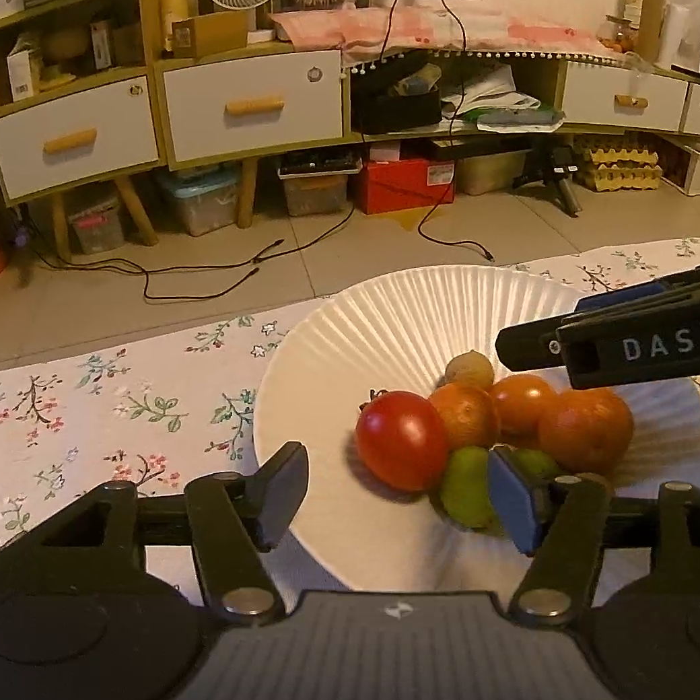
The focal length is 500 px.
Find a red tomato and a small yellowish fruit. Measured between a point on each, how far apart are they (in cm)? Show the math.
Red tomato: pixel (403, 440), depth ≈ 18.6 cm
Small yellowish fruit: pixel (468, 369), depth ≈ 23.8 cm
Gap across the image ≈ 4.0 cm
Depth gap = 23.8 − 18.6 = 5.2 cm
Distance = √(gap across the image² + depth gap²) = √(4.0² + 5.2²) = 6.6 cm
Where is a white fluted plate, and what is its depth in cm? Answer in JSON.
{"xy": [386, 311], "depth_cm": 26.5}
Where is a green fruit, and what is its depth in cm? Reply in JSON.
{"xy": [467, 486], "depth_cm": 18.8}
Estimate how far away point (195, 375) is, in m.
0.270
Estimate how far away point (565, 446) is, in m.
0.198
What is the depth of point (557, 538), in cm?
7.6
